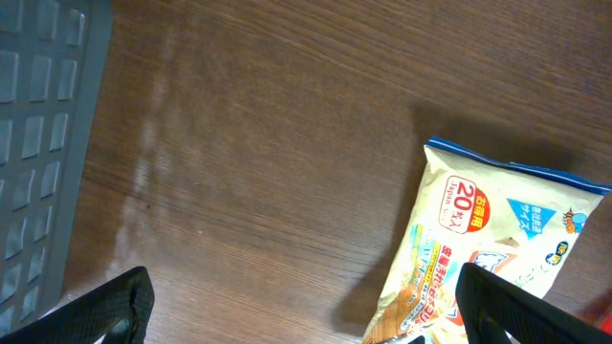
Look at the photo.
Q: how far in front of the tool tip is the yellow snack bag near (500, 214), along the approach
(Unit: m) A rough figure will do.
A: 0.11 m
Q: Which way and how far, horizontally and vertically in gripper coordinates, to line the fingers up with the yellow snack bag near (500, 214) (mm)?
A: right 135 mm / down 48 mm
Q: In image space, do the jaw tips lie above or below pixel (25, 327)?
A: above
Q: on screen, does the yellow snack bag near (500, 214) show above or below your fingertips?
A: above
